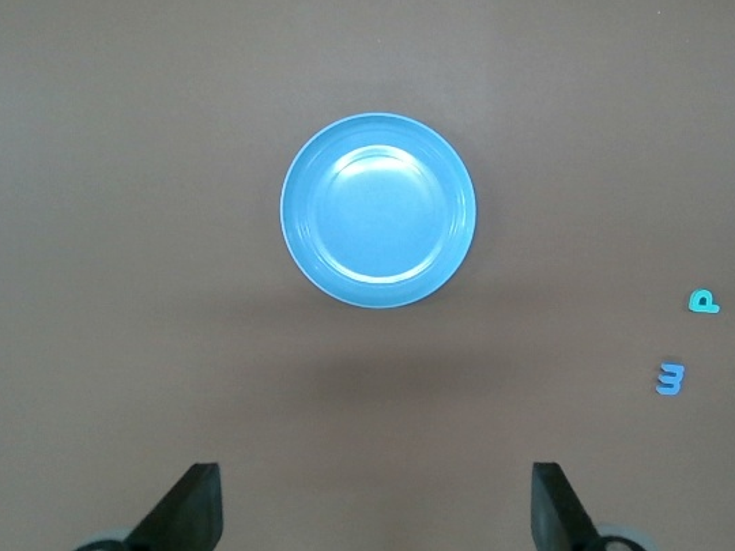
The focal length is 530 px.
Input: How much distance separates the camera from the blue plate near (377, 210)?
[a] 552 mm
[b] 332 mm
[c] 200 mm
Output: a
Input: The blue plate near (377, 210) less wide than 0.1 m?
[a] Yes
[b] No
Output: b
